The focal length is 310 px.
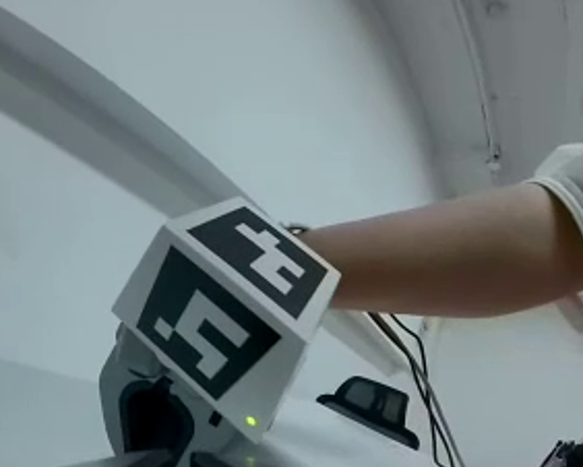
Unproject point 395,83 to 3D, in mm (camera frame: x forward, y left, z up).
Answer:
(1969, -658, 908)

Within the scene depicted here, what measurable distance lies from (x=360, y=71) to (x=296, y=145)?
0.721 meters

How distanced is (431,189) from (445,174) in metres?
0.386

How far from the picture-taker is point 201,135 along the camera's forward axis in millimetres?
843

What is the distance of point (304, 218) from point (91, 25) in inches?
36.18

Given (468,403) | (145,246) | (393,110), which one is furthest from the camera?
(468,403)

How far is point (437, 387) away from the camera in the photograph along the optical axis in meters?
3.132

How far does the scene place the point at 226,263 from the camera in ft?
0.352

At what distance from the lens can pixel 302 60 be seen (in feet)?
3.988

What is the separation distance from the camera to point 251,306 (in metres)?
0.103

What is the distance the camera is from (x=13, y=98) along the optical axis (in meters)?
0.557

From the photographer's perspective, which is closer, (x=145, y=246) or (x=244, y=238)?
(x=244, y=238)

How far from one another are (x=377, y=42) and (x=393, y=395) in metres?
1.810

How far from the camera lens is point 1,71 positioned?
1.734ft

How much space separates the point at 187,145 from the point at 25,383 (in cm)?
74.6

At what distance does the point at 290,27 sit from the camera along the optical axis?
1.160 metres

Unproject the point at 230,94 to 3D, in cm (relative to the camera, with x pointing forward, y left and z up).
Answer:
(92.8, 16.1, 42.1)

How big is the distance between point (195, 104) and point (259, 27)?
42.9 centimetres

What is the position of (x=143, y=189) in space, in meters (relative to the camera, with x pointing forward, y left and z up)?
(0.858, 0.419, 0.145)

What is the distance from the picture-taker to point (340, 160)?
1.436 meters

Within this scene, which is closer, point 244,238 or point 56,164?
point 244,238

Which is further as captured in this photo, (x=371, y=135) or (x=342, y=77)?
(x=371, y=135)

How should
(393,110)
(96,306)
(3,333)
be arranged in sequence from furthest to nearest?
(393,110)
(96,306)
(3,333)
